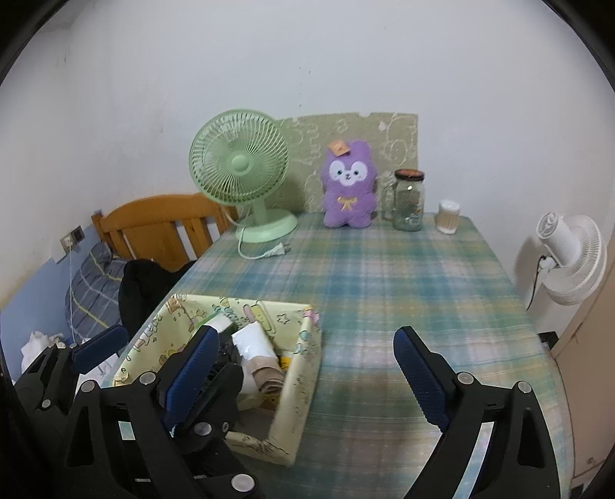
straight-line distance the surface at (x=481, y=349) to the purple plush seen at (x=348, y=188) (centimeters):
44
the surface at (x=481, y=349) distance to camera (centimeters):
25
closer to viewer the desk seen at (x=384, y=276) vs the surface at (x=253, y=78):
desk seen at (x=384, y=276)
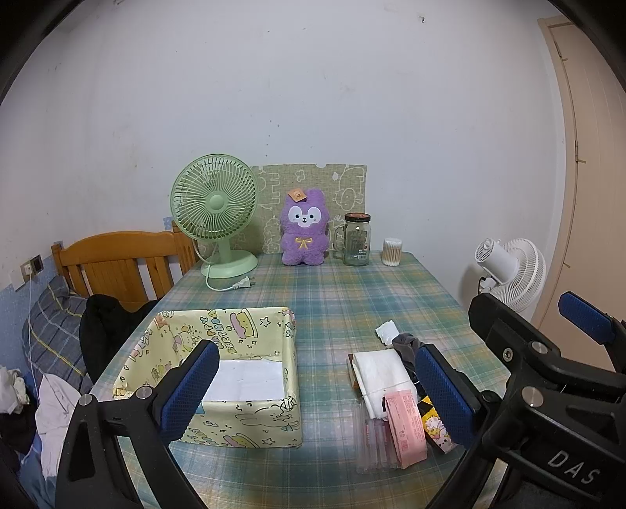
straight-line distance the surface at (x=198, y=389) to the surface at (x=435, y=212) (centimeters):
84
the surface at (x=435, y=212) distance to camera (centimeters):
74
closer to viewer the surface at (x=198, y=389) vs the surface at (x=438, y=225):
surface at (x=198, y=389)
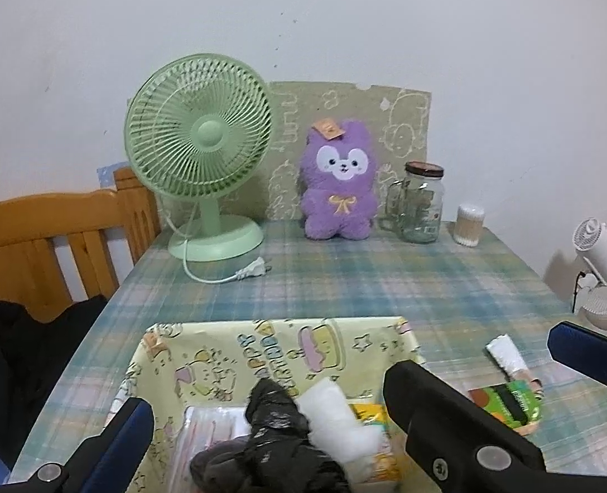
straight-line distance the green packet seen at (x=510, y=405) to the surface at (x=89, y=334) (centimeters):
49
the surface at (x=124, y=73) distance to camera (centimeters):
56
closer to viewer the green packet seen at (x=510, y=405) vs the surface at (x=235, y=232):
green packet seen at (x=510, y=405)
